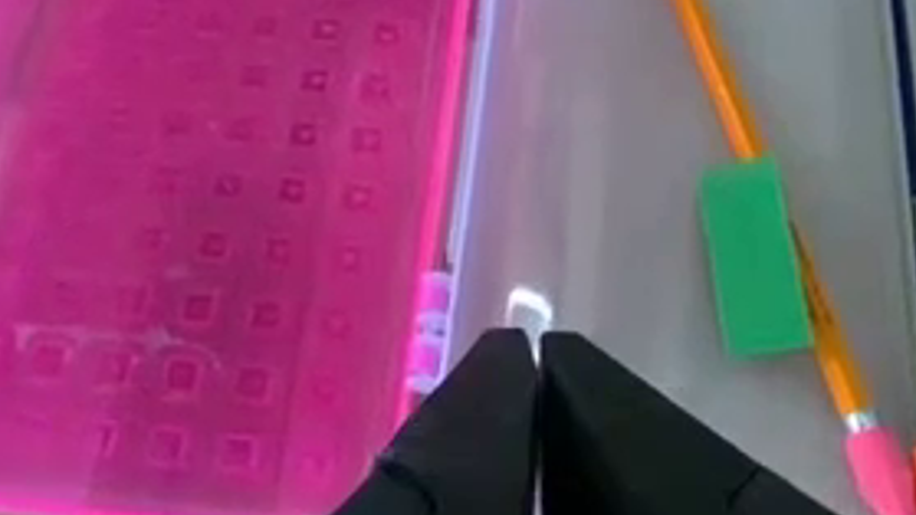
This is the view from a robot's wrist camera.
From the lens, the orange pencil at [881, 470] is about 9 in away.
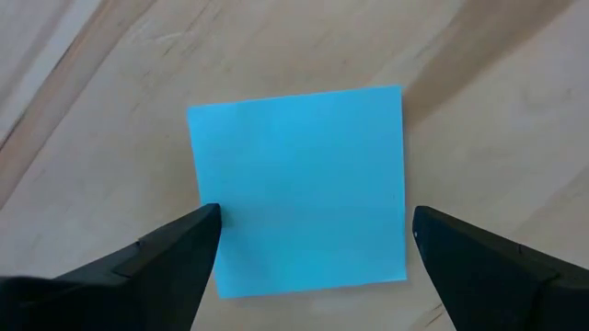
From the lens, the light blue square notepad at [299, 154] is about 4 in away.
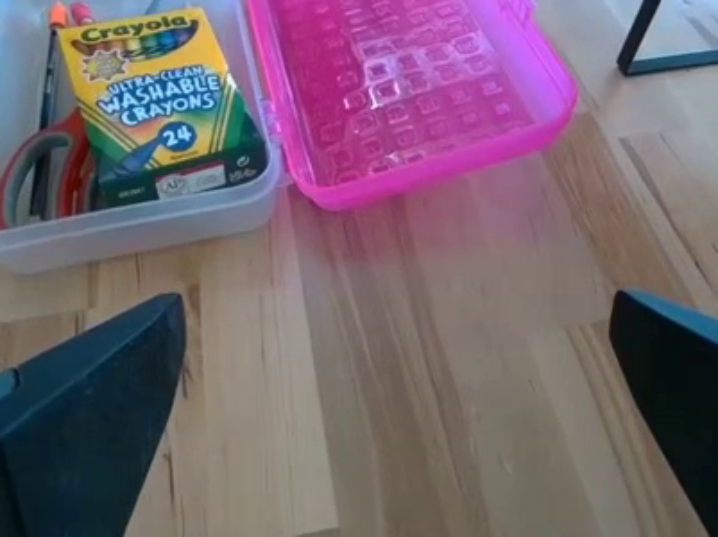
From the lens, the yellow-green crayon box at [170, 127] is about 10 in away.
